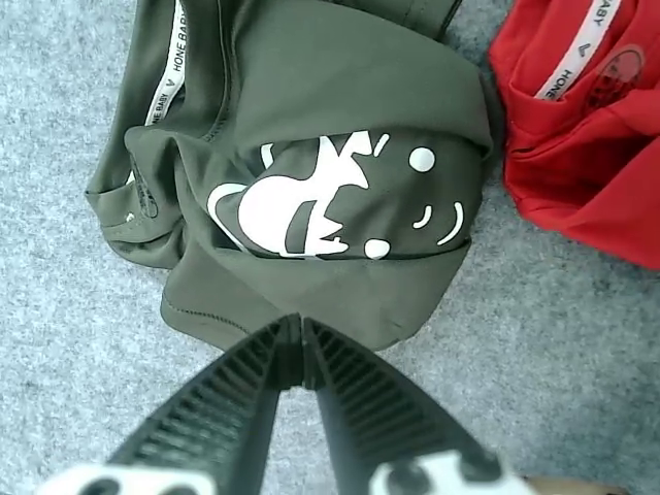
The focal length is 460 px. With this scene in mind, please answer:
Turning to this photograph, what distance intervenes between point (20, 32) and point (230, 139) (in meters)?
0.132

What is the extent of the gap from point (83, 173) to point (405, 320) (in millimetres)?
188

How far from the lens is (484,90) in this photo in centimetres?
18.8

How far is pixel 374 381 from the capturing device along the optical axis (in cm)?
10.2

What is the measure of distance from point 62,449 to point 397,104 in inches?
10.99

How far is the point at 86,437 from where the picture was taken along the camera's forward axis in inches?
11.04

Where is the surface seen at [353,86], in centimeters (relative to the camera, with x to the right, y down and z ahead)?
(1.0, -6.4, 18.5)

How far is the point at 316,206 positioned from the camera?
7.48 inches

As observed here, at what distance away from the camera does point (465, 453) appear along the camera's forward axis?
7.8 cm

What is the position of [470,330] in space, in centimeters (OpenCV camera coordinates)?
(7.2, 4.2, 23.5)

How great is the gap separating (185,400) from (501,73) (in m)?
0.186

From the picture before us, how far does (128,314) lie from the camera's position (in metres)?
0.264

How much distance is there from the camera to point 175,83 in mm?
219

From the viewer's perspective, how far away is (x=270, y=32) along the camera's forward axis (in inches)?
7.90

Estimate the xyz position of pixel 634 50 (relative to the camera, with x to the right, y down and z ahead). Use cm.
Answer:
(12.3, -8.0, 18.6)

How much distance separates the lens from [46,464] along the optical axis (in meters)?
0.287

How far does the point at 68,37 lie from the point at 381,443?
0.257 meters

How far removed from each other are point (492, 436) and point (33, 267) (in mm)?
268

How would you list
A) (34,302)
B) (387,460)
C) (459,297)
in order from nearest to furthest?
(387,460) → (459,297) → (34,302)

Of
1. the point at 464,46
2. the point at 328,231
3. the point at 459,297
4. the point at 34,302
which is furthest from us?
the point at 34,302

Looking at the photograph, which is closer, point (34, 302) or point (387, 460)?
point (387, 460)

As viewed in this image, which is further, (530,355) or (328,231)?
(530,355)
